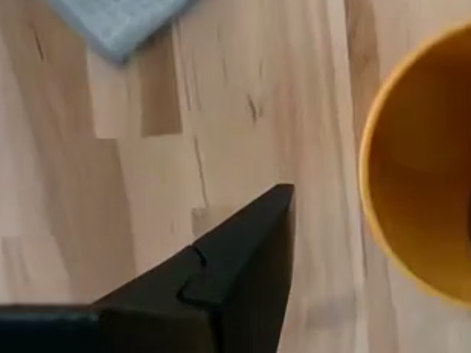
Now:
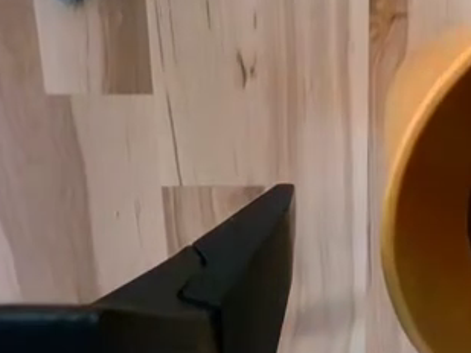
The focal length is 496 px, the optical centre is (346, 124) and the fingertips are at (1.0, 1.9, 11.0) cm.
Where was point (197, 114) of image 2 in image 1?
[218, 148]
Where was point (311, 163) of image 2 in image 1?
[312, 182]
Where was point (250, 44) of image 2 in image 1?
[258, 90]
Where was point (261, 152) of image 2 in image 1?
[271, 175]
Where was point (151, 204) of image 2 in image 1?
[183, 224]
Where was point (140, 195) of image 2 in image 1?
[174, 217]
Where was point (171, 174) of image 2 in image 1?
[199, 198]
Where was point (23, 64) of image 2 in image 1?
[79, 117]
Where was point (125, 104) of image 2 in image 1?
[160, 143]
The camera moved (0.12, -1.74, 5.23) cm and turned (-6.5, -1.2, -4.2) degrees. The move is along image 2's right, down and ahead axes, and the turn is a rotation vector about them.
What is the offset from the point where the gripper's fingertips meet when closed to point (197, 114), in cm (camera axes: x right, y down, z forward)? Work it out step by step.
In image 1: (218, 148)
Lens distortion: small
Corrected for the turn = (218, 148) rotated by (6.5, 1.2, 4.2) degrees = (229, 83)
Shift in x = 229 - 197 = 32 px
Pixels from centre = 229 - 346 = -117 px
Depth = (focal length · move right - pixels from centre · move ahead) / shift = (496 · 0.12 - (-117) · 5.23) / 32 = (59.52 - (-611.91)) / 32 = 671.43 / 32 = 21.0 cm
Right of the camera = (x - centre x) · depth / focal length = (197 - 346) · 21.0 / 496 = -6.3 cm
Down from the camera = (y - centre y) · depth / focal length = (114 - 124) · 21.0 / 496 = -0.4 cm
From the fingertips = (right, down, depth) - fingertips = (-6.3, -0.4, 21.0) - (1.0, 1.9, 11.0) = (-7.3, -2.3, 10.0) cm
Between the fingers? no
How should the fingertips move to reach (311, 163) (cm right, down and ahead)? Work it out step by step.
In image 1: (312, 182)
Lens distortion: small
Corrected for the turn = (312, 182) rotated by (6.5, 1.2, 4.2) degrees = (321, 123)
Shift in y = 123 - 163 = -40 px
Pixels from centre = 123 - 124 = -1 px
Depth = (focal length · move down - pixels from centre · move ahead) / shift = (496 · (-1.74) - (-1) · 5.23) / (-40) = (-863.04 - (-5.23)) / (-40) = -857.81 / (-40) = 21.4 cm
Right of the camera = (x - centre x) · depth / focal length = (311 - 346) · 21.4 / 496 = -1.5 cm
Down from the camera = (y - centre y) · depth / focal length = (163 - 124) · 21.4 / 496 = 1.7 cm
From the fingertips = (right, down, depth) - fingertips = (-1.5, 1.7, 21.4) - (1.0, 1.9, 11.0) = (-2.5, -0.2, 10.4) cm
Between the fingers? no
